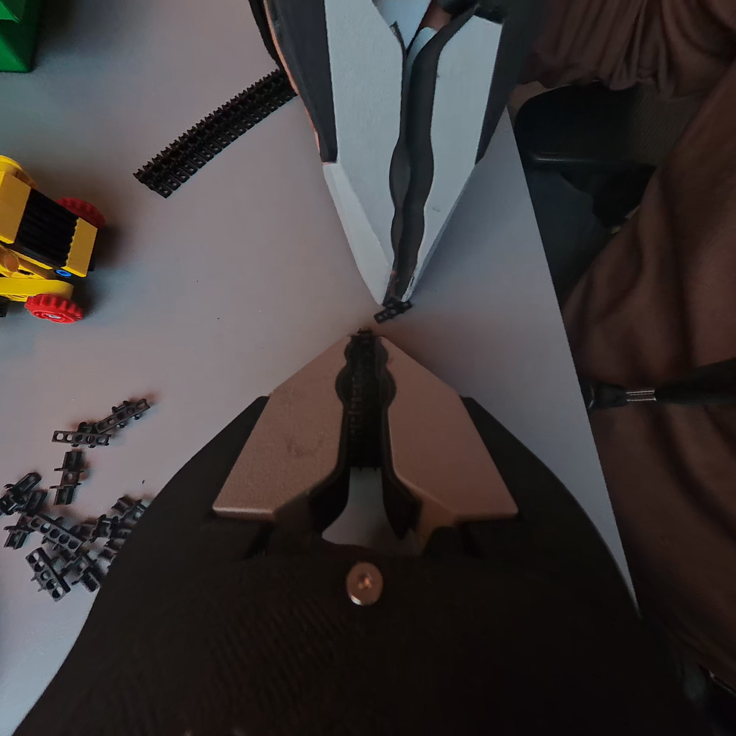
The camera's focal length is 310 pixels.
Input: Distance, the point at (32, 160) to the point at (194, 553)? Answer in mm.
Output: 227 mm
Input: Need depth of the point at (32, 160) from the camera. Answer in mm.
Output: 161 mm
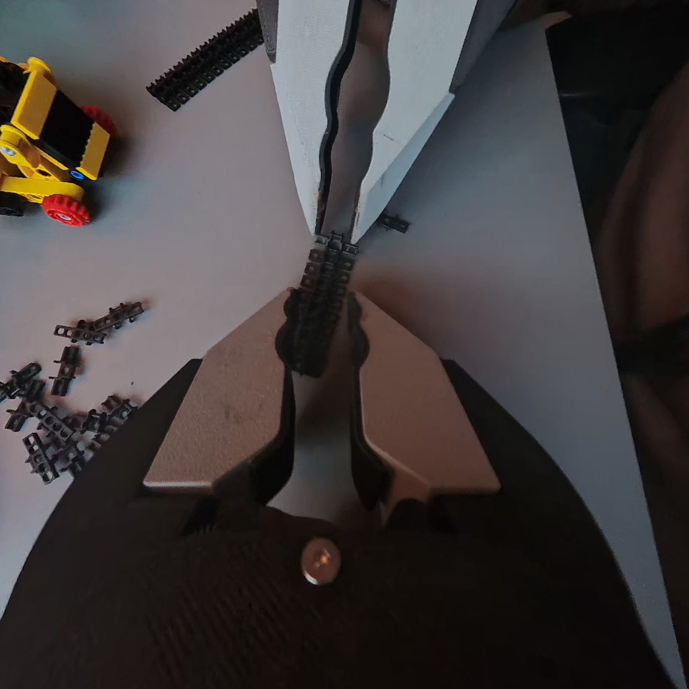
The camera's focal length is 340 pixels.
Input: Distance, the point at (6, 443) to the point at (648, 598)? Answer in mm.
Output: 260 mm
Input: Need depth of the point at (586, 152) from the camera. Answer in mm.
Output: 296 mm
